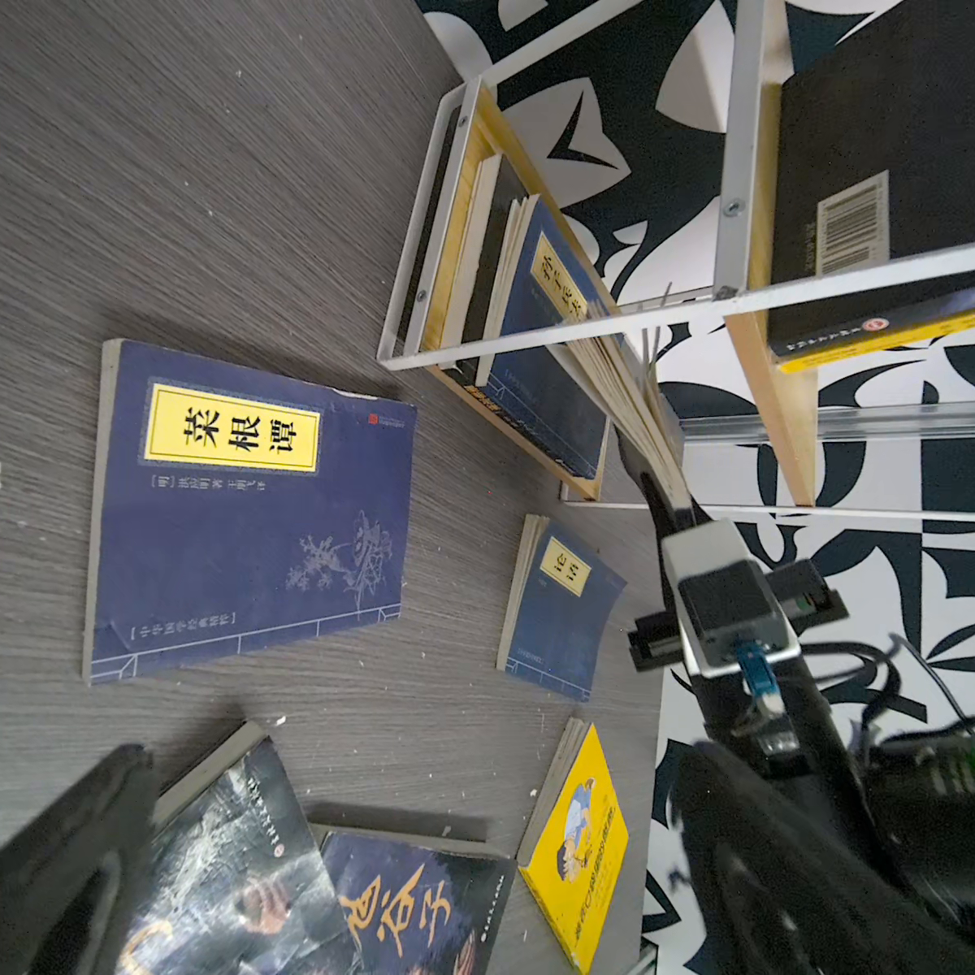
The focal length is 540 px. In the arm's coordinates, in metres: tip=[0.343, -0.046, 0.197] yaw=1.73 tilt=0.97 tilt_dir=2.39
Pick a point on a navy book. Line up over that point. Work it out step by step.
Navy book: pixel (249, 536)
Spot straight below the gripper: (53, 630)
Offset right in the image ≈ 0.081 m
Offset up in the image ≈ 0.032 m
Image right, in the arm's axes = (cos(yaw), sin(yaw)) = (cos(1.73), sin(1.73)) = (-0.159, 0.987)
Image up, in the arm's axes = (-sin(yaw), cos(yaw)) = (-0.987, -0.159)
Move = offset right * image right + offset up * image up = 0.081 * (-0.159, 0.987) + 0.032 * (-0.987, -0.159) = (-0.044, 0.075) m
Goal = tip + move = (0.343, -0.046) + (-0.044, 0.075) = (0.299, 0.029) m
Length of the move = sqrt((-0.044)^2 + 0.075^2) = 0.087 m
Lined up before the move (within 0.02 m)? 0.087 >= 0.02, so no
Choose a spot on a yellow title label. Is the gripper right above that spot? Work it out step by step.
Yellow title label: pixel (205, 428)
Spot straight below the gripper: (53, 630)
Offset right in the image ≈ 0.054 m
Offset up in the image ≈ 0.079 m
Image right, in the arm's axes = (cos(yaw), sin(yaw)) = (cos(1.73), sin(1.73)) = (-0.159, 0.987)
Image up, in the arm's axes = (-sin(yaw), cos(yaw)) = (-0.987, -0.159)
Move = offset right * image right + offset up * image up = 0.054 * (-0.159, 0.987) + 0.079 * (-0.987, -0.159) = (-0.087, 0.041) m
Goal = tip + move = (0.343, -0.046) + (-0.087, 0.041) = (0.256, -0.005) m
Length of the move = sqrt((-0.087)^2 + 0.041^2) = 0.096 m
Lined up (within 0.02 m)? 0.096 >= 0.02, so no
